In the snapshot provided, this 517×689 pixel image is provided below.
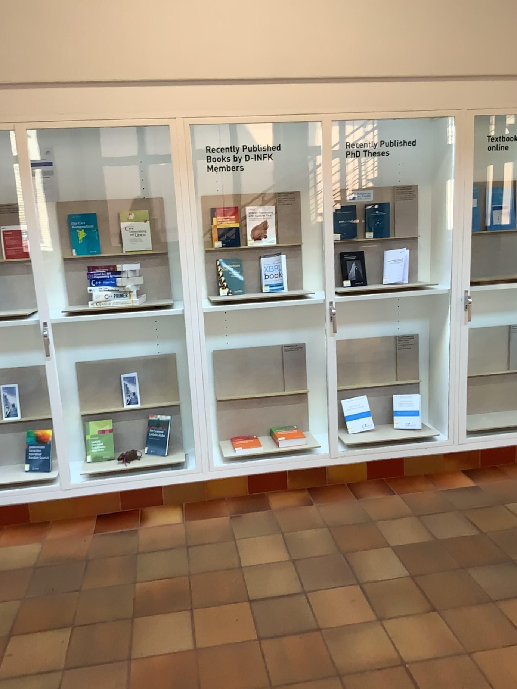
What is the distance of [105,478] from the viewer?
348 cm

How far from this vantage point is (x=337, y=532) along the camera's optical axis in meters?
3.10

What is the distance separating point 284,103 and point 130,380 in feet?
6.08

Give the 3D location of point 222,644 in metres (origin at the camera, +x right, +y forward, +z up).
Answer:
(-0.14, 2.32, -1.17)

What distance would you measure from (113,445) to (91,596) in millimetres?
1160

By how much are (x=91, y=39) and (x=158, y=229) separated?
103 cm

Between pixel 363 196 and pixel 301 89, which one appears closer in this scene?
pixel 301 89

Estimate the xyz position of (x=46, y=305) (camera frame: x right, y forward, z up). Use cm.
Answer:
(-124, 348, 23)

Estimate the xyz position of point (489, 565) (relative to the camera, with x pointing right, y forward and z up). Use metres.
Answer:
(1.05, 2.72, -1.01)

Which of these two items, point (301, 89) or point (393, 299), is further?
point (393, 299)

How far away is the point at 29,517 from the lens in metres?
3.35

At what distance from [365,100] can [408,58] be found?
1.02 ft

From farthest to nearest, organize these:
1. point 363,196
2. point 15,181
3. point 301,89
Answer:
point 363,196, point 15,181, point 301,89

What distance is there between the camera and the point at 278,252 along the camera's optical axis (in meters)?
3.68

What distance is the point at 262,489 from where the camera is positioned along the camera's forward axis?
3588 mm

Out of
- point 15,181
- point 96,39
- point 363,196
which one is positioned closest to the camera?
point 96,39

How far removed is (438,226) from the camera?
146 inches

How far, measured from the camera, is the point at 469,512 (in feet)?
10.5

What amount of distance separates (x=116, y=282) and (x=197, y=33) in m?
1.42

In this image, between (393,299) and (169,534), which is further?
(393,299)

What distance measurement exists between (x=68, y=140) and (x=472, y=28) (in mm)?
2314

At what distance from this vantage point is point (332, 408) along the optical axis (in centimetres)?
383

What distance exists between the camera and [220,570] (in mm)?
2813
